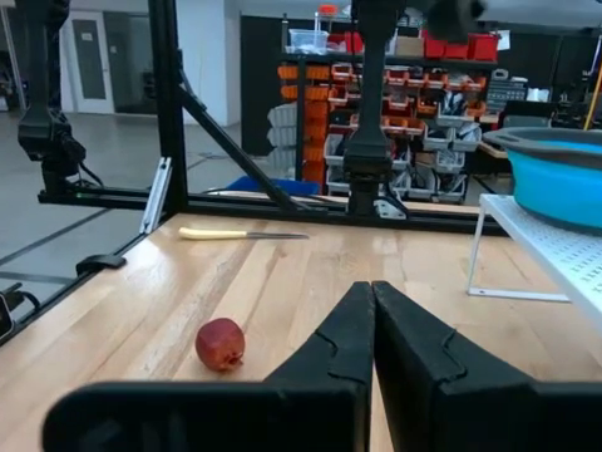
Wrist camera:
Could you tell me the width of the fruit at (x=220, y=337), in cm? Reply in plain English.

The span of the fruit at (x=220, y=337) from edge to edge is 4.4 centimeters.

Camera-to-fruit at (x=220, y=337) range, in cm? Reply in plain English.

In camera coordinates, the fruit at (x=220, y=337) has a depth of 36.6 centimeters.

